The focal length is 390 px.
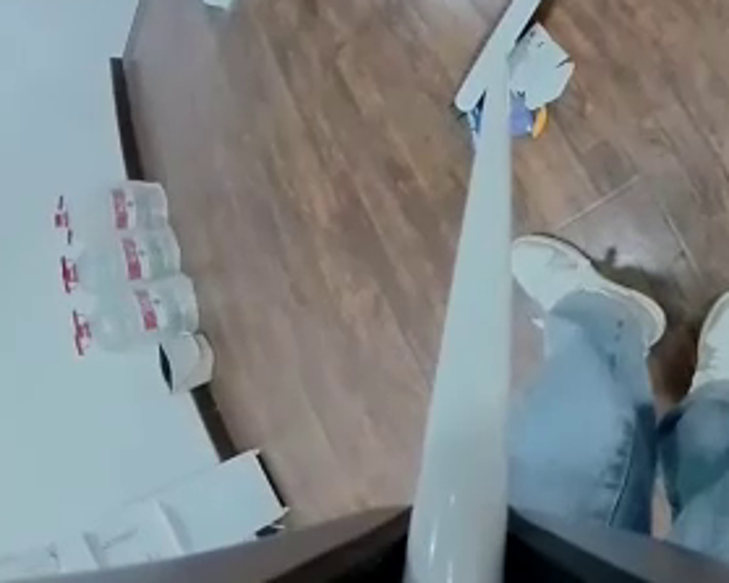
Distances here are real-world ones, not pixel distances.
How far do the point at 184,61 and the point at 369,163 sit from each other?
1.312 meters

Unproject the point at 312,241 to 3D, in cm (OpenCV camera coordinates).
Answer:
(-13.8, -13.0, 105.6)

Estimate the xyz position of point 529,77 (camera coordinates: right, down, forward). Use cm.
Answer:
(24.5, -34.8, 54.6)

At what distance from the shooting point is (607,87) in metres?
0.465

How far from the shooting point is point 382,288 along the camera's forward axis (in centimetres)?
88.6

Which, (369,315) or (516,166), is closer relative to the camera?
(516,166)

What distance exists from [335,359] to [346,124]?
0.596 metres

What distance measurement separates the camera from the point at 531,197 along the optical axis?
1.925ft

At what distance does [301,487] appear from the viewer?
1428mm

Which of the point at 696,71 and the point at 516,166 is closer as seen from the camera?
the point at 696,71

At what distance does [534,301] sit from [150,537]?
5.027ft

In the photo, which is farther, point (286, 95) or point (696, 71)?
point (286, 95)

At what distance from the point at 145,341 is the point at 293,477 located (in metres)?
0.870

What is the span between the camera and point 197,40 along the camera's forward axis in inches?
58.12

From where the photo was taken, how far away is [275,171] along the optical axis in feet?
3.719

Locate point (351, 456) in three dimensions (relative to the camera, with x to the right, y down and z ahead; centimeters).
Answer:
(-5.2, 48.3, 112.3)

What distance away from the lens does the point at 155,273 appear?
1.796 metres

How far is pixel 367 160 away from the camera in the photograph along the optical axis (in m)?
0.855

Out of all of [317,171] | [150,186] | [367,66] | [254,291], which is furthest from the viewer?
[150,186]

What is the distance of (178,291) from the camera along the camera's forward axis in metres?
1.780

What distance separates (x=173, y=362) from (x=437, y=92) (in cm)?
152.6

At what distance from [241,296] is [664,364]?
1318mm

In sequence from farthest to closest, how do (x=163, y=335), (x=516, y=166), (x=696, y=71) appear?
1. (x=163, y=335)
2. (x=516, y=166)
3. (x=696, y=71)
